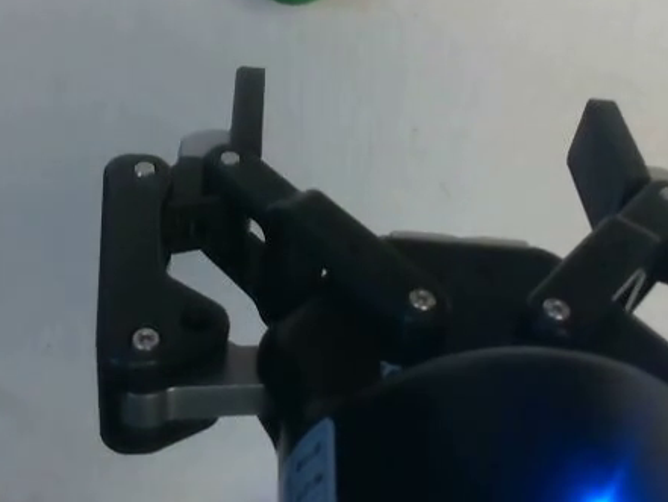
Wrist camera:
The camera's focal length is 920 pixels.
Q1. how far apart the point at 332,96 and the point at 11,158
In meters, please. Answer in JSON.
A1. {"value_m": 0.175}

Q2. What's farther from the viewpoint: the point at 652,9 or the point at 11,158? Answer in JSON.
A2. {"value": "point at 11,158"}

Q3. Farther one, the point at 332,96 or the point at 12,269? Answer in JSON.
A3. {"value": "point at 12,269"}

Q4. From the camera, how far is the point at 603,34 (meters)? Answer in JSON.
A4. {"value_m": 0.422}

Q5. At what distance from the camera does the point at 84,167 appear (meters)? Answer in JSON.
A5. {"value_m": 0.484}

Q6. Please determine how far apart the point at 261,489 and the point at 652,9 are. In meters, please. Answer in JSON.
A6. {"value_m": 0.397}

